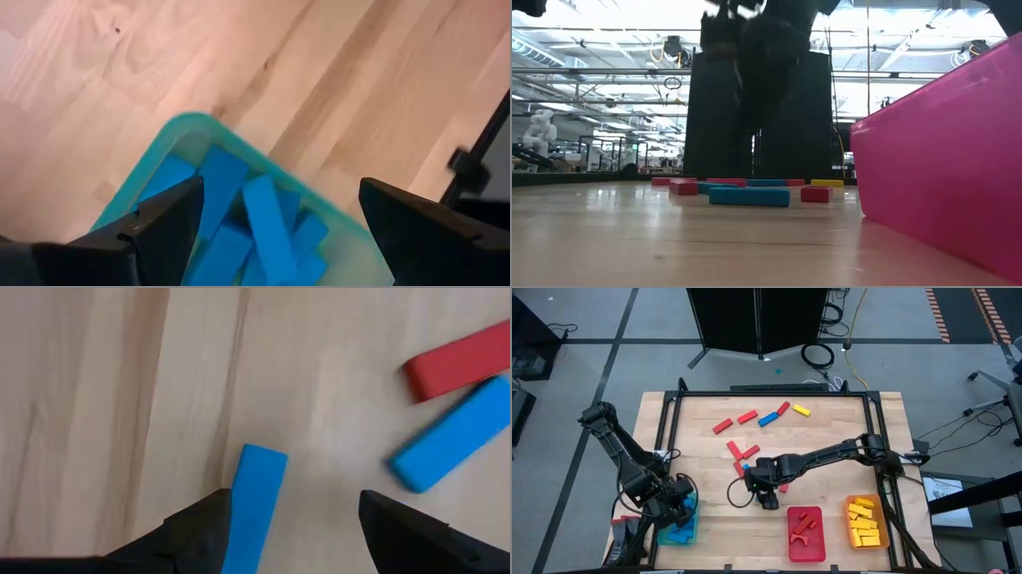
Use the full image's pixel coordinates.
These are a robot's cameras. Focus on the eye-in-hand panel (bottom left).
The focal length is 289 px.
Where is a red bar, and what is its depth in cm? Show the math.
Location: (480, 353)
Edge pixels: (472, 335), (489, 376)
Size in the image = √((489 − 472)² + (376 − 335)²) = 44 px
Real size ≈ 2.3 cm
Depth = focal length × real size / size in the image = 289 × 2.3 / 44 = 15.1 cm
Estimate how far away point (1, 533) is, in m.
0.166
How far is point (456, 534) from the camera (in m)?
0.070
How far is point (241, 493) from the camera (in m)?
0.151
